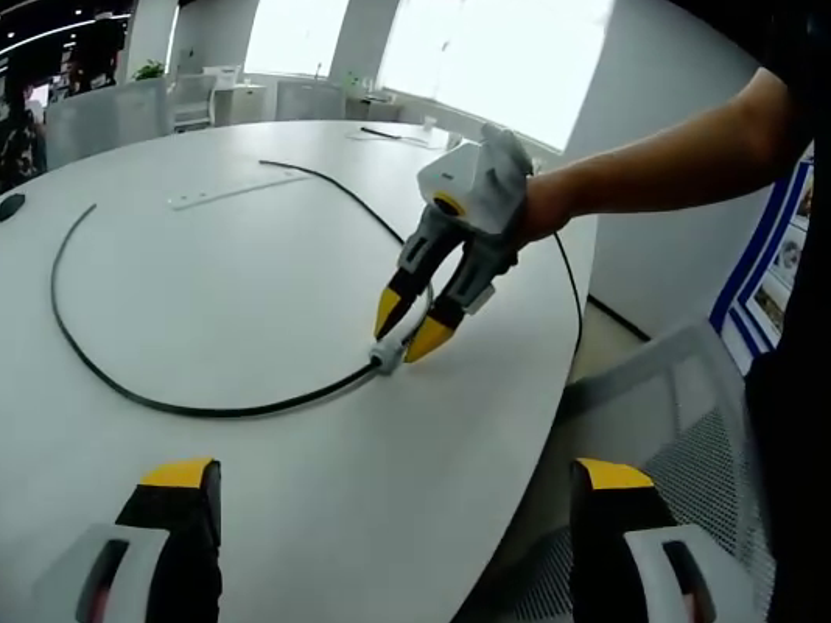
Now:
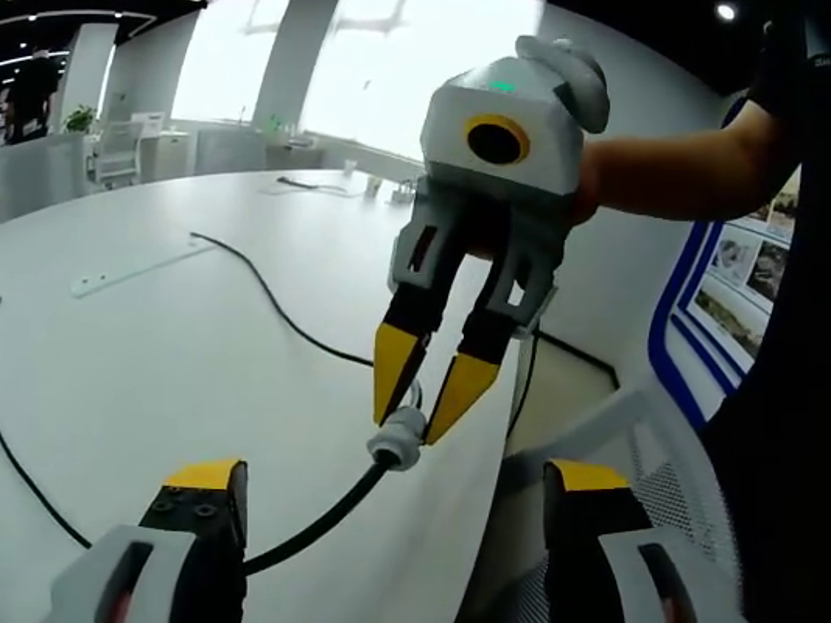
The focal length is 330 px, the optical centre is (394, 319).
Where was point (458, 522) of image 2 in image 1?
[526, 421]
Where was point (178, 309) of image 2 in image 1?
[278, 221]
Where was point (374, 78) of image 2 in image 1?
[452, 40]
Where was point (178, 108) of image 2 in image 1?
[250, 63]
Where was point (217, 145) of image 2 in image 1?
[294, 97]
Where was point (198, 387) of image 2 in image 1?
[300, 280]
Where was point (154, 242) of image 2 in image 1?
[248, 170]
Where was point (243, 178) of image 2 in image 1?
[326, 125]
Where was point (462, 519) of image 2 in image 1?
[530, 419]
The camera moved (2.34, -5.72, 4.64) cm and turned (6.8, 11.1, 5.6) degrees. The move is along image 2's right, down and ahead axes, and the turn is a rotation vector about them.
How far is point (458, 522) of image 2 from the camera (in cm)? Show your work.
Match in image 1: (526, 421)
Lens distortion: too large to triangulate
Depth ≈ 24.7 cm
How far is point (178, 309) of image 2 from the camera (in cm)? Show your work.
Match in image 1: (278, 221)
Lens distortion: too large to triangulate
Depth ≈ 37.3 cm
